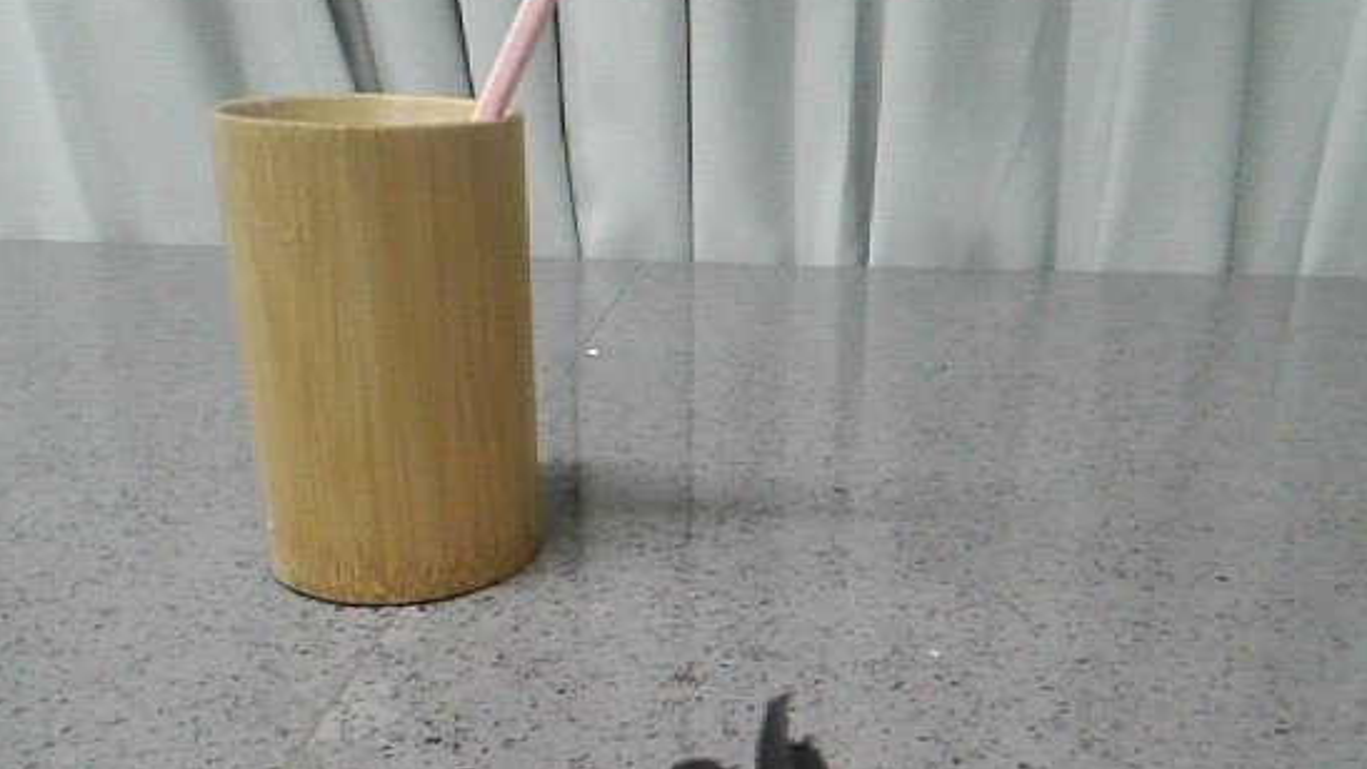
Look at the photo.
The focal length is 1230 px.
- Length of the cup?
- Probably 14.9 centimeters.
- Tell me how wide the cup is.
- Probably around 7.6 centimeters.
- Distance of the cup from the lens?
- Its depth is about 30.5 centimeters.
